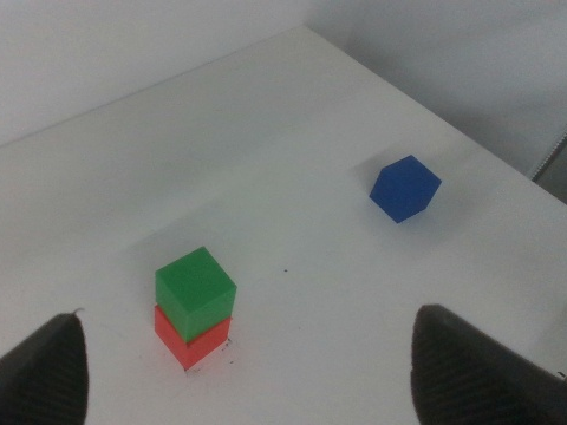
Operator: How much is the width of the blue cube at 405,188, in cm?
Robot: 7.2 cm
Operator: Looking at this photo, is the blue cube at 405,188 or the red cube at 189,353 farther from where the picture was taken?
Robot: the blue cube
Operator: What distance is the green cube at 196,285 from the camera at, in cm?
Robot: 43.6 cm
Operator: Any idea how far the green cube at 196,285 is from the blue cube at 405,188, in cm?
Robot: 30.1 cm
